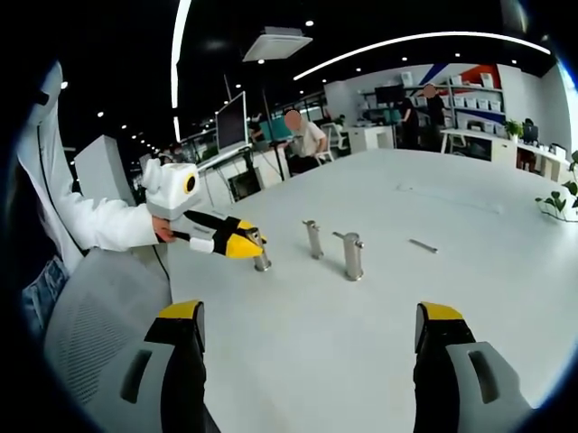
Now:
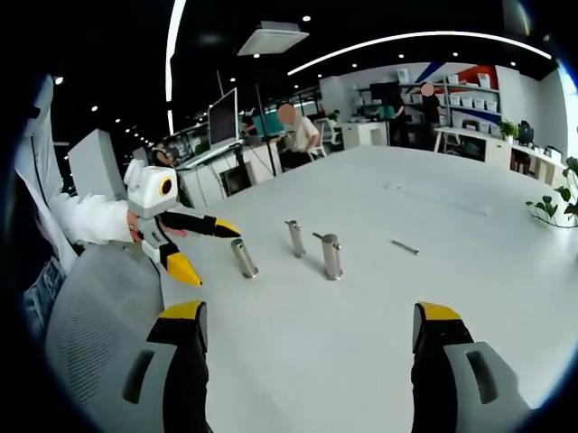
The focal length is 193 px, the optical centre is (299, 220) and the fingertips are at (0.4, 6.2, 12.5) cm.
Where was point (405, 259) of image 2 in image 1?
[424, 258]
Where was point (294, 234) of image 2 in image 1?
[313, 234]
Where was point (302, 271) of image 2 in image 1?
[321, 272]
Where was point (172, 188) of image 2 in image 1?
[195, 185]
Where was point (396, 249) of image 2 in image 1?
[414, 248]
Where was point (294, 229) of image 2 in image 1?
[313, 229]
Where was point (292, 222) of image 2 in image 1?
[310, 222]
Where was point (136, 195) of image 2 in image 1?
[159, 196]
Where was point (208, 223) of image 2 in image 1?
[230, 224]
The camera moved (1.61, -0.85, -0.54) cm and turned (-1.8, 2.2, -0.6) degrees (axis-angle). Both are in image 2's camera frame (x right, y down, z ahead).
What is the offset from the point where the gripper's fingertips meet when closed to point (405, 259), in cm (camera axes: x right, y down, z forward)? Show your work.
In image 1: (424, 258)
Lens distortion: too large to triangulate
Estimated depth ~ 25.1 cm
Right of the camera ~ 15.6 cm
Down from the camera ~ 5.7 cm
Offset = (right, down, depth) - fingertips = (15.6, 5.7, 25.1) - (0.4, 6.2, 12.5) = (15.2, -0.5, 12.6) cm
Between the fingers? no
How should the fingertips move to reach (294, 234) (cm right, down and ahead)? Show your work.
In image 1: (313, 234)
Lens distortion: small
With the camera's turn undone = (313, 234) rotated by (1.8, -2.2, 0.6) degrees = (305, 228)
Parallax in x = 305 - 294 = 11 px
Pixels from centre = 305 - 299 = 6 px
Depth = (focal length * move right - pixels from centre * move ahead) / parallax = (193 * 1.61 - 6 * (-0.54)) / 11 = (310.73 - (-3.24)) / 11 = 313.97 / 11 = 28.5 cm
Right of the camera ~ -0.7 cm
Down from the camera ~ 1.9 cm
Offset = (right, down, depth) - fingertips = (-0.7, 1.9, 28.5) - (0.4, 6.2, 12.5) = (-1.1, -4.3, 16.0) cm
Between the fingers? no
